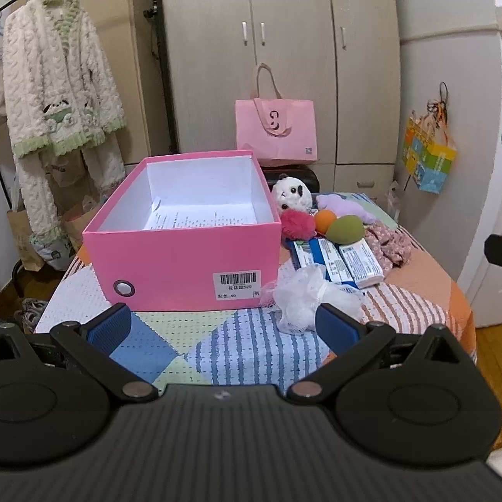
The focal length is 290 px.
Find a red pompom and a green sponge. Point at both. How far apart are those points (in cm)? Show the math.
Red pompom: pixel (295, 223), depth ~ 38.2 cm
Green sponge: pixel (346, 229), depth ~ 36.5 cm
Gap in the image plane ~ 7.0 cm
Depth gap = 38.2 - 36.5 = 1.7 cm
Straight-line distance = sqrt(gap in the image plane**2 + depth gap**2) = sqrt(7.0**2 + 1.7**2) = 7.2 cm
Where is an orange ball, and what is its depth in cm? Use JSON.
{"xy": [324, 220], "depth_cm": 39.2}
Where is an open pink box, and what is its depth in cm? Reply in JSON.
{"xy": [186, 255], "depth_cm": 27.8}
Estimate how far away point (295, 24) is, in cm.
88.8
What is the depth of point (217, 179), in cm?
52.7
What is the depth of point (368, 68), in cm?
96.0
